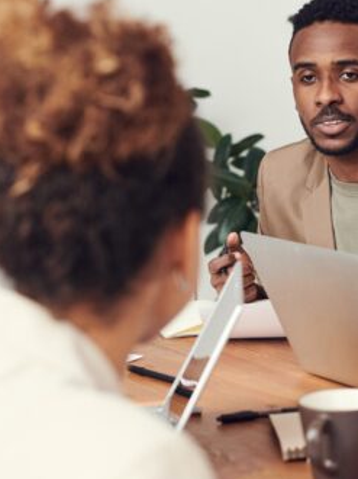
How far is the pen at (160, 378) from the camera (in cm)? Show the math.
Edges: (130, 365), (192, 392)
Actual size parallel to the image plane ≈ 10.8 cm
Size in the image = sqrt((192 - 130)^2 + (392 - 365)^2) = 68 px
Focal length ≈ 1210 px
Depth = focal length * actual size / size in the image = 1210 * 10.8 / 68 = 192.2 cm
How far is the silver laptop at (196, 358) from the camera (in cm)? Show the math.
Edges: (242, 267), (159, 414)
Actual size parallel to the image plane ≈ 22.1 cm
Size in the image = sqrt((242 - 159)^2 + (414 - 267)^2) = 169 px
Depth = focal length * actual size / size in the image = 1210 * 22.1 / 169 = 158.2 cm
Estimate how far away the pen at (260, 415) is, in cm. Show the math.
Edges: (216, 421), (297, 407)
Actual size parallel to the image plane ≈ 11.3 cm
Size in the image = sqrt((297 - 216)^2 + (421 - 407)^2) = 82 px
Depth = focal length * actual size / size in the image = 1210 * 11.3 / 82 = 166.7 cm
